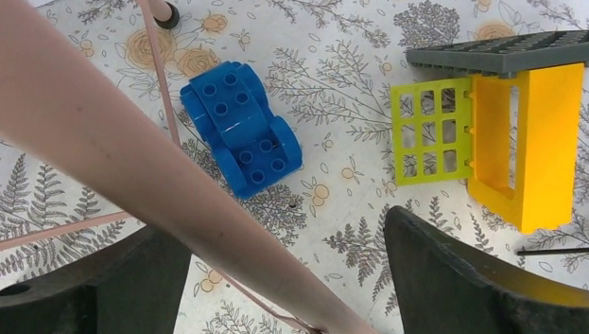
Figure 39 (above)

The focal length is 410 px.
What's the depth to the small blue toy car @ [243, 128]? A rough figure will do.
27 centimeters

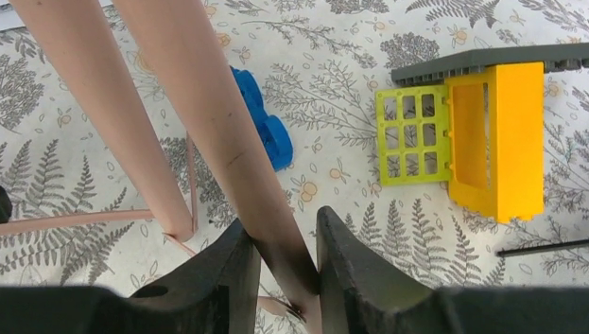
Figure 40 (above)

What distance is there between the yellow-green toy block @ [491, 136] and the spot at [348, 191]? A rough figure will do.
11 centimeters

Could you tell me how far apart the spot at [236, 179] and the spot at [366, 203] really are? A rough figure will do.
22 centimeters

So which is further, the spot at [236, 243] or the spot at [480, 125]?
the spot at [480, 125]

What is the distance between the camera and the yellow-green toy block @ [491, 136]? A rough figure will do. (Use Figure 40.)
26 centimeters

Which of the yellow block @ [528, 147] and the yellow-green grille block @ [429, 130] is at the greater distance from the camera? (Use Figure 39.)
the yellow-green grille block

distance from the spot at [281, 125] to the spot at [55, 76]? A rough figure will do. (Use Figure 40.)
20 centimeters

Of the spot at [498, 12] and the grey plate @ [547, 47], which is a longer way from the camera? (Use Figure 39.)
the spot at [498, 12]

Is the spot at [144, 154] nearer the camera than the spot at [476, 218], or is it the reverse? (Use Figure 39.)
the spot at [144, 154]

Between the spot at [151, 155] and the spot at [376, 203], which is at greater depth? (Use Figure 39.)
the spot at [376, 203]

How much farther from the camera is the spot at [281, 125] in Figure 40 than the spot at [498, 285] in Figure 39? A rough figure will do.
23 centimeters

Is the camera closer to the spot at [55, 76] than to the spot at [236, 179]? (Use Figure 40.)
no

